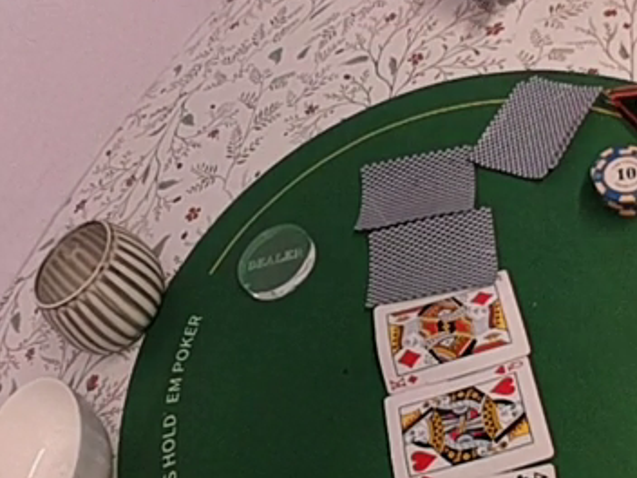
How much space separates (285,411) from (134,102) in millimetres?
516

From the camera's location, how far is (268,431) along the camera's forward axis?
36.6cm

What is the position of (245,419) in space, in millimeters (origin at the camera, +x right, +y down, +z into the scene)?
(-48, 114, 381)

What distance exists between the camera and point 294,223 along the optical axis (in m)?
0.468

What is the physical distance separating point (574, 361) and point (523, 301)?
0.050 meters

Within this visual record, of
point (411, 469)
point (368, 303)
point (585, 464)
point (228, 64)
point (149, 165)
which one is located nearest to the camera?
point (585, 464)

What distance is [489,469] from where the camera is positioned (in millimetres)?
287

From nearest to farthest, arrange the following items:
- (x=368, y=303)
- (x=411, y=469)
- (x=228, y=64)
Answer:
1. (x=411, y=469)
2. (x=368, y=303)
3. (x=228, y=64)

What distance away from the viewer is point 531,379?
0.305 m

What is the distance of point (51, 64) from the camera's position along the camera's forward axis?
647mm

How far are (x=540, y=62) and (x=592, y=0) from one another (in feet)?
0.305

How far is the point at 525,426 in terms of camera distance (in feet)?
0.956

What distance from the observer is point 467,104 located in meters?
0.461

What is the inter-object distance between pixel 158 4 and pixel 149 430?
563mm

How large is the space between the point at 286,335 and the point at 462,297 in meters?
0.121

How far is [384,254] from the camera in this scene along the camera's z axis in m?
0.406

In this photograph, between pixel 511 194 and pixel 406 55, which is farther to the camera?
pixel 406 55

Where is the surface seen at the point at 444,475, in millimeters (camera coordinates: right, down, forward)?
(63, 122, 297)

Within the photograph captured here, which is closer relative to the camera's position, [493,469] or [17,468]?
[493,469]

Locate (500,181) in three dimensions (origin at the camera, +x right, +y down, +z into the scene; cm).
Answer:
(12.1, -3.8, 39.9)

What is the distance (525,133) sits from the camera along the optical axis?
41.0 centimetres

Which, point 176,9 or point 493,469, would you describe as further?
point 176,9

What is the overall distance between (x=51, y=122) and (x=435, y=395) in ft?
1.790
